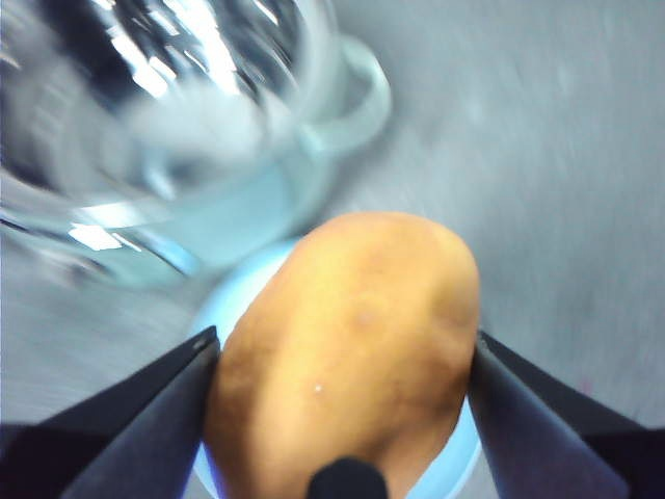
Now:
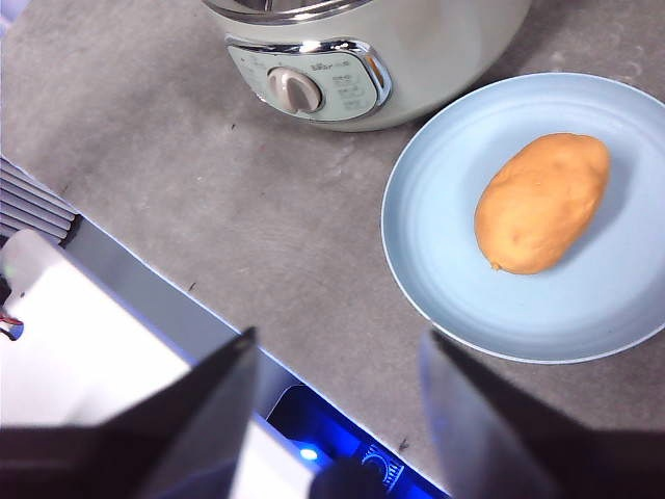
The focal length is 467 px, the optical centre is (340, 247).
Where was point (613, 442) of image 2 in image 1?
on the gripper
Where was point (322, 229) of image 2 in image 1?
hidden
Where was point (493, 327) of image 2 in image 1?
out of view
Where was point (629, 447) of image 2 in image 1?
on the gripper
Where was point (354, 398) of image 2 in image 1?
out of view
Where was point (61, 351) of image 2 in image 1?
out of view
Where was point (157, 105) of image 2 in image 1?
out of view
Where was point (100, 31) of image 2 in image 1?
out of view
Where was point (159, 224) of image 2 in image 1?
out of view
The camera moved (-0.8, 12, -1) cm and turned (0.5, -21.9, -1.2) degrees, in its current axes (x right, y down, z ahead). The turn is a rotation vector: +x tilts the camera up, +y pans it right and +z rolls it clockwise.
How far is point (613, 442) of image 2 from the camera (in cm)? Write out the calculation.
Same point in image 1: it moves with the camera, so can't triangulate
Depth ~ 5.7 cm
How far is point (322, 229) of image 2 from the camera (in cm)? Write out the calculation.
Same point in image 1: hidden, so can't triangulate
Depth ~ 37.9 cm
